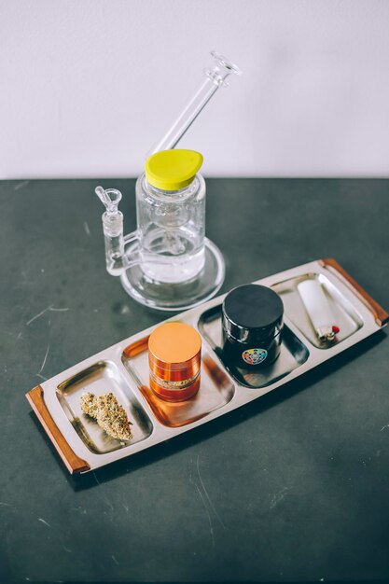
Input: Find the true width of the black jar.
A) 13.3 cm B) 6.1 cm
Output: B
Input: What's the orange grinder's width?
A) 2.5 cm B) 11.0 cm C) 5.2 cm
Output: C
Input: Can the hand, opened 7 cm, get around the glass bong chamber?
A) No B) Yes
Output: A
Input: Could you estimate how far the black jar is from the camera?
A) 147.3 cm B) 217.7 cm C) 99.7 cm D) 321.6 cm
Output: C
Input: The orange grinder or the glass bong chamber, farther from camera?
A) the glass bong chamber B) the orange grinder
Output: A
